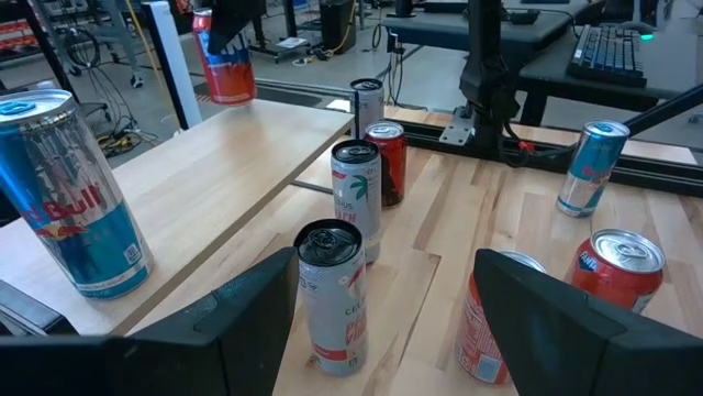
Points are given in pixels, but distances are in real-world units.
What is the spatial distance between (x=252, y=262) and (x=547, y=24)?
3.366 feet

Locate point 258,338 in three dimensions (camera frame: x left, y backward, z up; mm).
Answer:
(20, -74, -29)

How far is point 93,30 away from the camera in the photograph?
3.525m

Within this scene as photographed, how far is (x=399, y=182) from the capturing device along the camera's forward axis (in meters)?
0.539

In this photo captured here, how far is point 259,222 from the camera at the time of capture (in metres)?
0.551

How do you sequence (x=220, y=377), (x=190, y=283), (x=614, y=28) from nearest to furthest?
(x=220, y=377) → (x=190, y=283) → (x=614, y=28)

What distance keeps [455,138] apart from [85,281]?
2.051 feet

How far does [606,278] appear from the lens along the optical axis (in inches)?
11.81

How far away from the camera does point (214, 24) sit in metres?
0.433

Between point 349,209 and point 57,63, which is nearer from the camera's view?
point 349,209

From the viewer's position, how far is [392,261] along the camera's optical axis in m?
0.473

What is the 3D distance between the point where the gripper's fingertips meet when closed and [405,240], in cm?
40.1

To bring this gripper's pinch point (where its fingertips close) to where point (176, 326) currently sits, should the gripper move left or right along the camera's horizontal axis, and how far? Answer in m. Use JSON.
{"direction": "left", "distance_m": 0.041}

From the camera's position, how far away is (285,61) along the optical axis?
13.700 ft

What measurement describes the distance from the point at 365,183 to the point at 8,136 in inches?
11.17

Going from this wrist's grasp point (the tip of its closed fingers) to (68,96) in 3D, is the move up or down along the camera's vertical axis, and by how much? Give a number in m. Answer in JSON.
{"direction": "up", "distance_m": 0.080}

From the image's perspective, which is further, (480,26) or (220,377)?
(480,26)

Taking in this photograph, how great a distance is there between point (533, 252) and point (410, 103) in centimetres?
274.2

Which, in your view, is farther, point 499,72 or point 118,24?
point 118,24

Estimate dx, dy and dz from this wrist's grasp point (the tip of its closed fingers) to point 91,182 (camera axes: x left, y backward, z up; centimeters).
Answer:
(16.8, -10.2, 3.1)

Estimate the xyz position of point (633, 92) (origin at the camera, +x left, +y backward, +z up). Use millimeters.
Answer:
(-613, -774, 238)

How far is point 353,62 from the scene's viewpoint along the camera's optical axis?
4045 millimetres

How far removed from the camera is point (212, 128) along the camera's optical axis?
48.5 centimetres

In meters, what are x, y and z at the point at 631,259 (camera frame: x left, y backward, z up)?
(-0.234, -0.298, -0.049)

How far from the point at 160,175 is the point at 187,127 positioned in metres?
2.554

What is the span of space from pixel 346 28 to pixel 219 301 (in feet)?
15.412

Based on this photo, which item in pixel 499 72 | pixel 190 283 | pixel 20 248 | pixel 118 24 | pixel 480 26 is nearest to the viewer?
pixel 20 248
